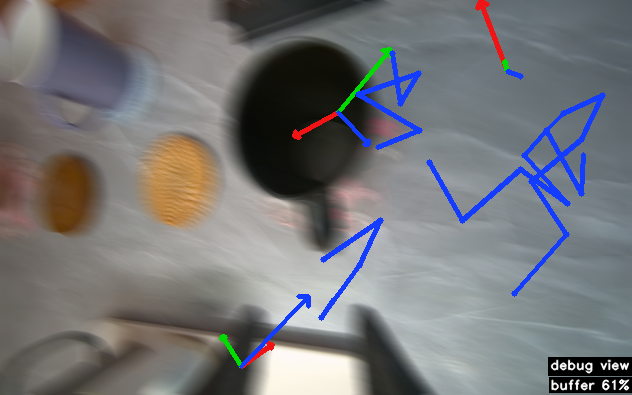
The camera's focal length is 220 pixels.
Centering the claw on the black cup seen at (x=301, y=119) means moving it 0.004 metres left and 0.050 metres up.
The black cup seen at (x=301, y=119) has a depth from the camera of 0.206 metres.
